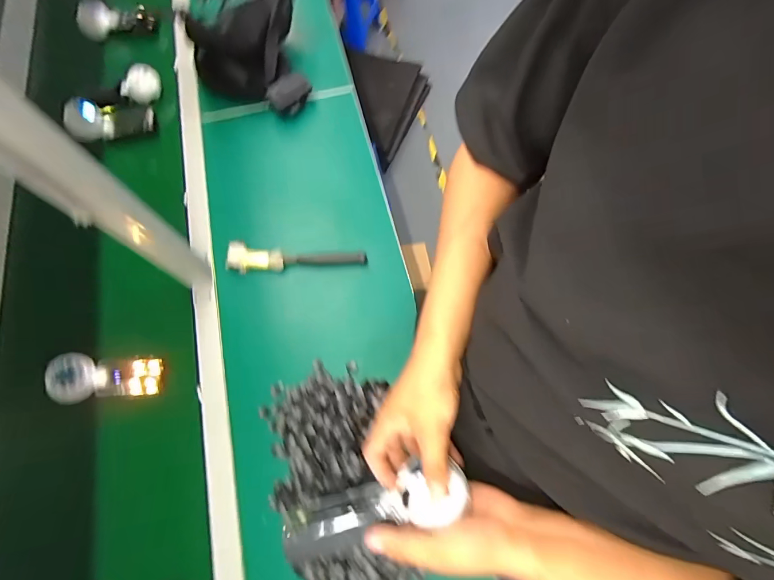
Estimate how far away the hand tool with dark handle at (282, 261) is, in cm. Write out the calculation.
Opposite edges: (226, 253), (365, 265)
Actual size ≈ 26.0 cm
Size in the image = √((365 - 226)² + (265 - 253)²) = 140 px
Focal length ≈ 380 px
Distance from the camera = focal length × actual size / size in the image = 380 × 26.0 / 140 = 70.6 cm
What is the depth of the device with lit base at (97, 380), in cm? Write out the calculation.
Opposite edges: (44, 378), (162, 378)
Actual size ≈ 19.5 cm
Size in the image = 162 - 44 = 118 px
Distance from the camera = focal length × actual size / size in the image = 380 × 19.5 / 118 = 62.8 cm
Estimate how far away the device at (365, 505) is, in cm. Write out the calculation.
Opposite edges: (283, 532), (468, 484)
Actual size ≈ 17.7 cm
Size in the image = √((468 - 283)² + (532 - 484)²) = 191 px
Distance from the camera = focal length × actual size / size in the image = 380 × 17.7 / 191 = 35.2 cm
